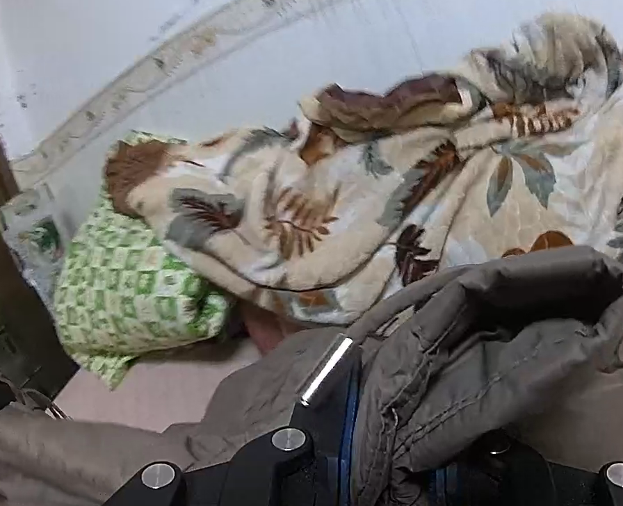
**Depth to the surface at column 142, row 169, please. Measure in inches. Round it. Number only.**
31

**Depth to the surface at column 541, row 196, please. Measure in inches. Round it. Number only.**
17

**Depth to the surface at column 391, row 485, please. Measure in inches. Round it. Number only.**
3

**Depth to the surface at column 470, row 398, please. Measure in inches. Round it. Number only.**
3

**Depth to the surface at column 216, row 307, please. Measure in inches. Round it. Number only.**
25

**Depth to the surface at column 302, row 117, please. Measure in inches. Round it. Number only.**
28

